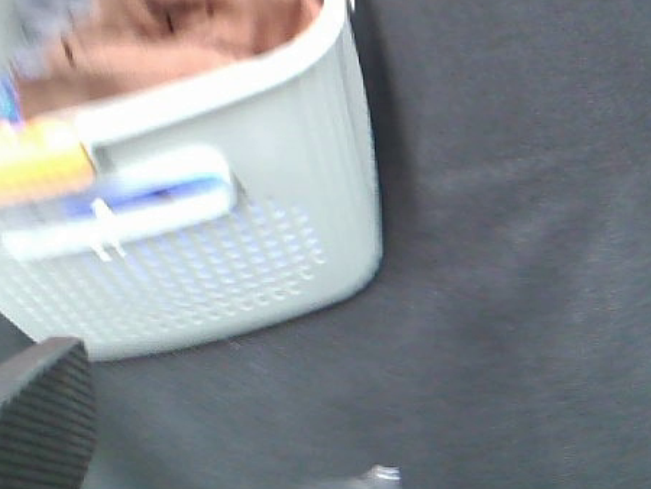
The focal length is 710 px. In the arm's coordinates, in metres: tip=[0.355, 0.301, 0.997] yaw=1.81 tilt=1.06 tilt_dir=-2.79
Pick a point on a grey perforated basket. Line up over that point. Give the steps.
Grey perforated basket: pixel (249, 232)
Spot straight below the gripper: below the picture
Gap right in the picture ~ -0.096 m
Gap up in the picture ~ 0.169 m
Picture right, in the arm's axes = (cos(yaw), sin(yaw)) = (cos(1.81), sin(1.81)) = (-0.237, 0.972)
Picture up, in the arm's axes = (-sin(yaw), cos(yaw)) = (-0.972, -0.237)
Move = gap right * picture right + gap up * picture up = -0.096 * (-0.237, 0.972) + 0.169 * (-0.972, -0.237) = (-0.142, -0.133) m
Goal = tip + move = (0.355, 0.301) + (-0.142, -0.133) = (0.213, 0.168) m
Distance to move = sqrt((-0.142)**2 + (-0.133)**2) = 0.195 m
Already lined up (within 0.02 m)? 0.195 >= 0.02, so no
